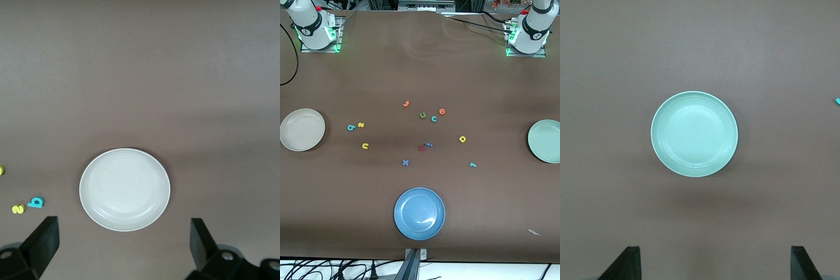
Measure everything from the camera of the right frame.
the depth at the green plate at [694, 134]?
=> I'd say 0.601m.
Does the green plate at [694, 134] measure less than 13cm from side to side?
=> No.
